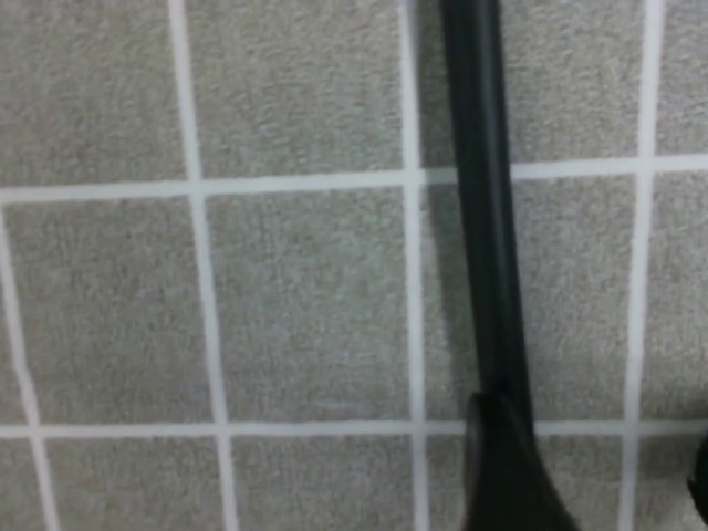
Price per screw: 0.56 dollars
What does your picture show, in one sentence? It shows a long, thin black object over a grey surface patterned with white grid lines, with dark blurry shapes at the bottom and right edges.
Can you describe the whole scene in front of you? I'm looking closely at a grey, textured surface crossed by pale grid lines. A slim black rod-like object runs down from the top edge, right of the middle. Dark, blurry shapes show at the bottom and at the right edge, and they are probably parts of my gripper.
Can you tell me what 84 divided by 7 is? It's 12.
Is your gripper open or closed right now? It looks open.
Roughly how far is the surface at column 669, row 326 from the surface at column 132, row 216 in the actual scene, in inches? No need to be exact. 4
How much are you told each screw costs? Each screw costs 0.56 dollars.
